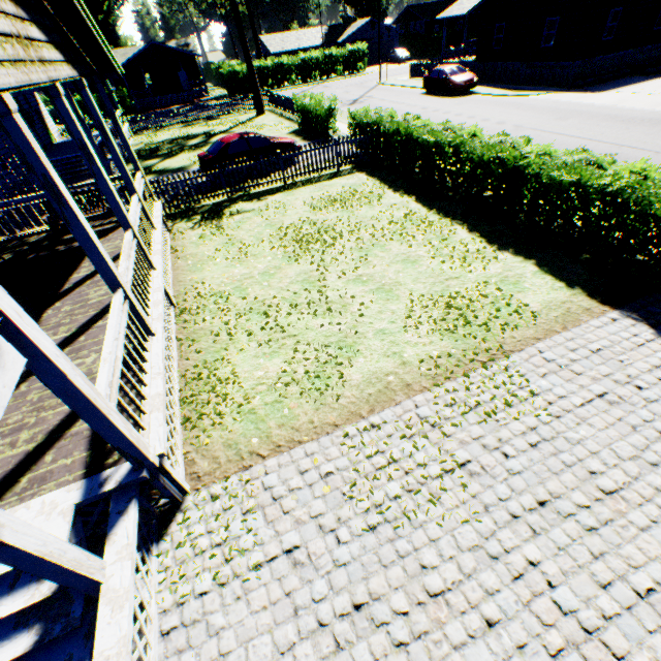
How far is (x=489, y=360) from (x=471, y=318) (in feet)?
3.80

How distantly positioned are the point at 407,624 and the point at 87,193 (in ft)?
40.5

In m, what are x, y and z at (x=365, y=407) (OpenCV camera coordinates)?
(0.56, 1.25, 5.38)

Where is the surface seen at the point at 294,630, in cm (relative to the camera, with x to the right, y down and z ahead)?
(-37, 313, 345)

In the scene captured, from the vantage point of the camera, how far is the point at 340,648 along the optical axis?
10.9 feet

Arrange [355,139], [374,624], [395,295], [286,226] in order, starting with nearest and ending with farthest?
[374,624]
[395,295]
[286,226]
[355,139]

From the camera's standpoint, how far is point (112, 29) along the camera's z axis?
57.5 metres

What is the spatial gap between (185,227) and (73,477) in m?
9.84

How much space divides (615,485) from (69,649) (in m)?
6.20

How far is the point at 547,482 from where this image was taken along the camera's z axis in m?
4.21

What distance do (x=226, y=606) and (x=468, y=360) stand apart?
4894 mm

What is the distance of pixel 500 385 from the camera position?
17.6 ft

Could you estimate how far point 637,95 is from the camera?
60.0ft

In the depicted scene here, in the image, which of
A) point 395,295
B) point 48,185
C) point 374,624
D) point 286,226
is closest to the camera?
point 374,624

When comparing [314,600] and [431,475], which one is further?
[431,475]

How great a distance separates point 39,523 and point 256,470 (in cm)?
239

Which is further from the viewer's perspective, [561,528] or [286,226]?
[286,226]

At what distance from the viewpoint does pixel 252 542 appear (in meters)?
4.11

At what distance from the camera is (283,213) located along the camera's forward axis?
11.9 meters

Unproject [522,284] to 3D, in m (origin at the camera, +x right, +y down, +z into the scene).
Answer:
(4.20, -1.01, 7.25)

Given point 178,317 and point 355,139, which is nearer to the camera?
point 178,317

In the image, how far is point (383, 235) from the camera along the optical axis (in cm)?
957

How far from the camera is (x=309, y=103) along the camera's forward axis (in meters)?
20.1
